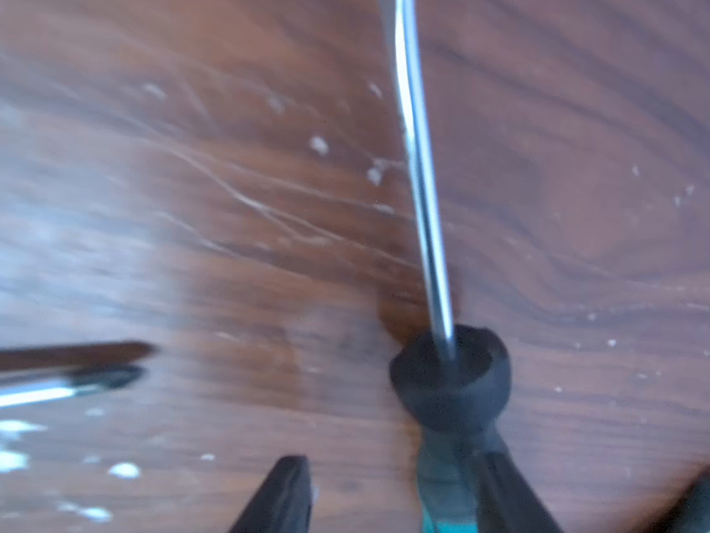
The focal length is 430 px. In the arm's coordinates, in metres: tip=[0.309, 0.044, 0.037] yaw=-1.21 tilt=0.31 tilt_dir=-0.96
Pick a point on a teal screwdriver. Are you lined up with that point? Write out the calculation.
Teal screwdriver: pixel (448, 382)
Spot straight below the gripper: (352, 406)
Gap right in the image ~ 0.018 m
Gap up in the image ~ 0.018 m
Image right, in the arm's axes = (cos(yaw), sin(yaw)) = (cos(-1.21), sin(-1.21)) = (0.353, -0.936)
Image up, in the arm's axes = (-sin(yaw), cos(yaw)) = (0.936, 0.353)
Move = gap right * image right + gap up * image up = 0.018 * (0.353, -0.936) + 0.018 * (0.936, 0.353) = (0.023, -0.010) m
Goal = tip + move = (0.309, 0.044) + (0.023, -0.010) = (0.332, 0.034) m
Length of the move = sqrt(0.023**2 + (-0.010)**2) = 0.025 m
Lined up (within 0.02 m)? 0.025 >= 0.02, so no
